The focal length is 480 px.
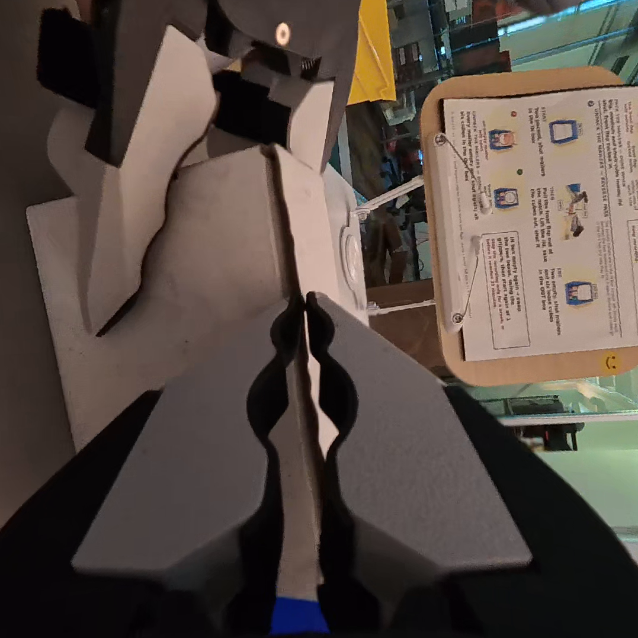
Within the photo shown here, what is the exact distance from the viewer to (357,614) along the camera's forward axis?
0.631 feet

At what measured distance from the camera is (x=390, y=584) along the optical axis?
6.8 cm

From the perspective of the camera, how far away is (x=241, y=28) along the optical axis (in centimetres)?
14.3

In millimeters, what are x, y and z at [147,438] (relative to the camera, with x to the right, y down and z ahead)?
(-31, 22, 83)

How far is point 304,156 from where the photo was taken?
0.200m

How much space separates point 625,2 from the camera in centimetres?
486.0

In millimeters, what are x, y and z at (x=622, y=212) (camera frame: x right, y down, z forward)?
(330, -113, 537)

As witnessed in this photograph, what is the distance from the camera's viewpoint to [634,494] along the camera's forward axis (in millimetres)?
3972

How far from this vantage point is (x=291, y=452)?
15.4cm

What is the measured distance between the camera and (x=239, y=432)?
85mm

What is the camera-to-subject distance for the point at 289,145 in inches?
7.48
